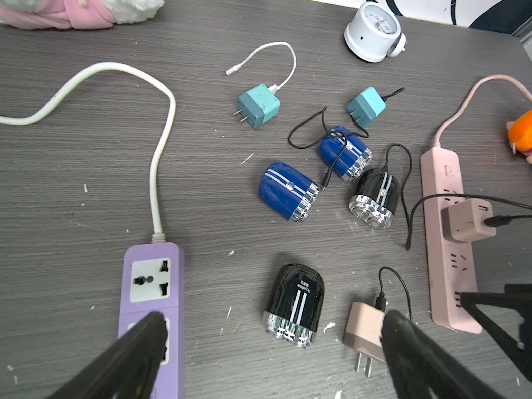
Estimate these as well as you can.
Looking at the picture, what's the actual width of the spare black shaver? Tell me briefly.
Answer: About 5.4 centimetres across.
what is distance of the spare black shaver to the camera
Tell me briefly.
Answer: Roughly 22.6 centimetres.
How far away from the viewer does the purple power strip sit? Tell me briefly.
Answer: Estimated at 20.9 centimetres.
